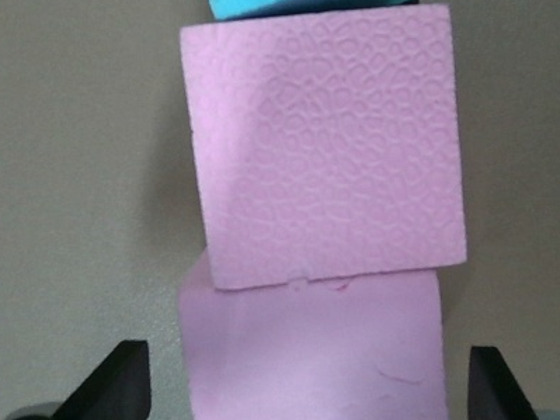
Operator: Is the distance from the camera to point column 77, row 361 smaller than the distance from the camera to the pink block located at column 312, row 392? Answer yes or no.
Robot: No.
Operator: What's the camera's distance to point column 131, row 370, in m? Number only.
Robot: 0.147
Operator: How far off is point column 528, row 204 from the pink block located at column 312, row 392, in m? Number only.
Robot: 0.102
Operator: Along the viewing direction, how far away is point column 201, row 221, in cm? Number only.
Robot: 19.2
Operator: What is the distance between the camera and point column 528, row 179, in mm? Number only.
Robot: 180
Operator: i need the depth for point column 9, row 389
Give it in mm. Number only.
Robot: 209
